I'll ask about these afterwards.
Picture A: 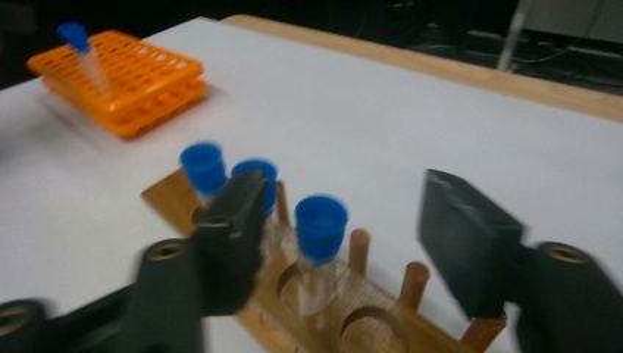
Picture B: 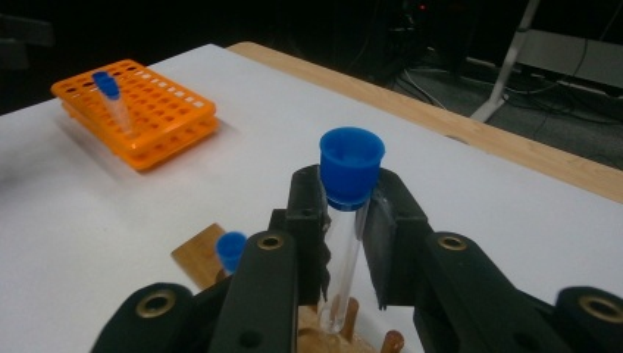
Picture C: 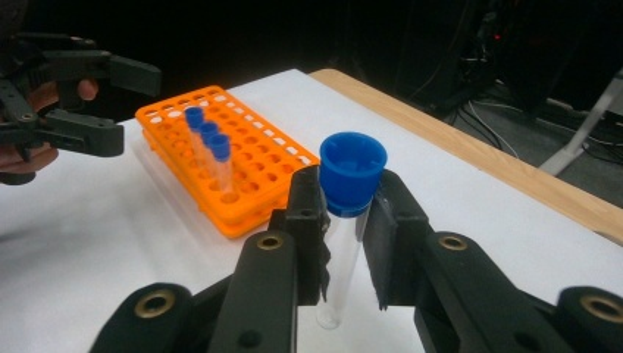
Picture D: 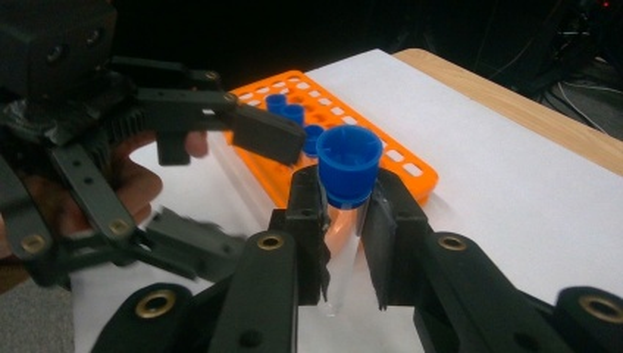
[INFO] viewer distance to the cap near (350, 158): 73 millimetres
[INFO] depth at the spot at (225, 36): 1019 millimetres
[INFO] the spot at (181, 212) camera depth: 318 millimetres
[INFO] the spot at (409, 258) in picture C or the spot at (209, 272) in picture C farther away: the spot at (209, 272) in picture C
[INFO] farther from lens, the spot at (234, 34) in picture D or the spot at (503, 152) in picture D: the spot at (234, 34) in picture D
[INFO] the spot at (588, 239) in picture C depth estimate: 335 millimetres
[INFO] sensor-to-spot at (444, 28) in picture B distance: 1811 millimetres
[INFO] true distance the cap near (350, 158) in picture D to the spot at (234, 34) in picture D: 1097 millimetres
